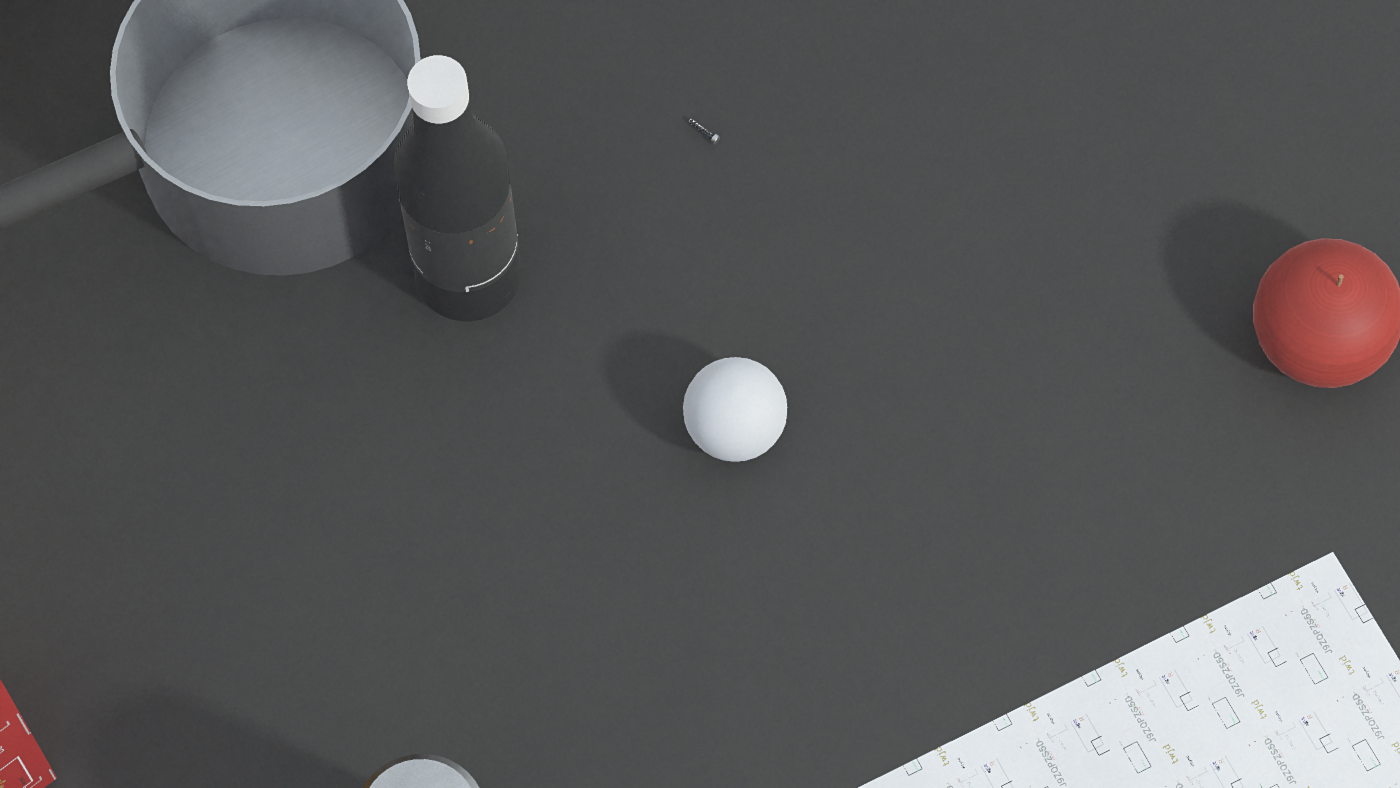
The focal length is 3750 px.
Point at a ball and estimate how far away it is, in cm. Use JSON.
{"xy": [735, 409], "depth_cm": 201.5}
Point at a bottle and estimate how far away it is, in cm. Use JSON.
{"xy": [456, 198], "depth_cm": 196.1}
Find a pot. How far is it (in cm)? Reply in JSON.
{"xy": [252, 128], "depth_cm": 214.0}
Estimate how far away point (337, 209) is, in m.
2.049
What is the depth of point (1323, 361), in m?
2.022
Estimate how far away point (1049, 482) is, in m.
2.055
